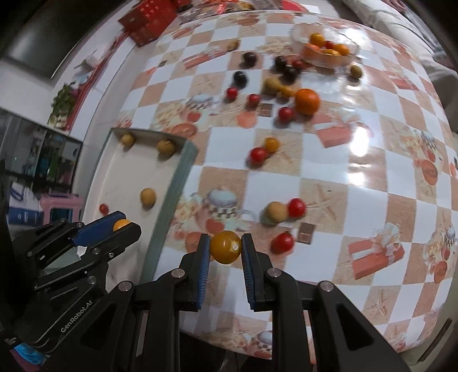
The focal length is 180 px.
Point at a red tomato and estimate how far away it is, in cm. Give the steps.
Pixel: (297, 207)
Edges: (295, 197), (298, 219)
Span in the image = sqrt((298 - 295)^2 + (219 - 197)^2) = 22 px
Physical span ≈ 2.4 cm
Depth = focal length * physical span / span in the image = 180 * 2.4 / 22 = 19.6 cm
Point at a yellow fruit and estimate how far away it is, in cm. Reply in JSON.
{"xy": [121, 224], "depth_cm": 14.1}
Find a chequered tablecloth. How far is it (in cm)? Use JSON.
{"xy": [343, 171], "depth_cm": 18.6}
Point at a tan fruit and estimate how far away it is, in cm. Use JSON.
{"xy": [276, 211], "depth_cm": 18.8}
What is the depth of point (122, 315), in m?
0.043
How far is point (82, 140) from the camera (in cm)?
126.1
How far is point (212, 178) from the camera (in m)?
0.240
